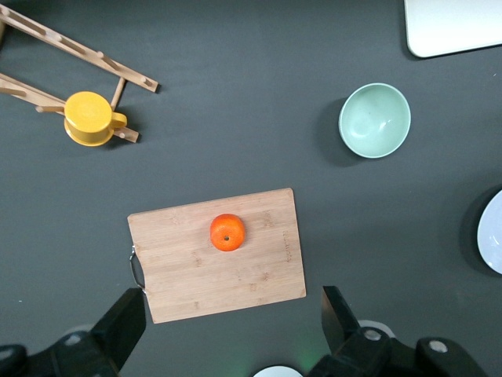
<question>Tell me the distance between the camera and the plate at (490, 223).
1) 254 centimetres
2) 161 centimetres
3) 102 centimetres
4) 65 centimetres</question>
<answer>4)</answer>
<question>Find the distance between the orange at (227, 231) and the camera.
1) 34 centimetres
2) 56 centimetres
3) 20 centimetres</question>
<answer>2)</answer>
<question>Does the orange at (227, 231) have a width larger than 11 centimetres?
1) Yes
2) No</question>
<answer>2)</answer>
